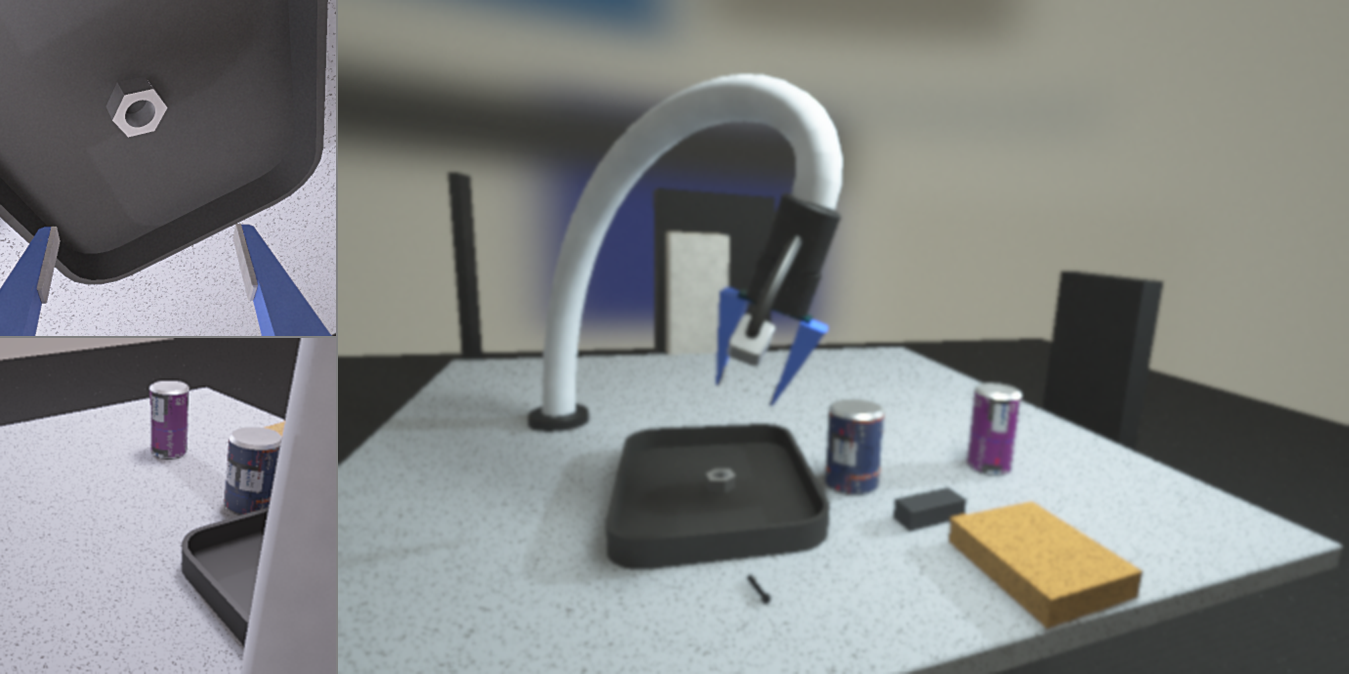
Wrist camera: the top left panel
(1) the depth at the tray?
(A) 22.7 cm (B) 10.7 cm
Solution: A
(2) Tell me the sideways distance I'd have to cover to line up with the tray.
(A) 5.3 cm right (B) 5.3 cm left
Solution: B
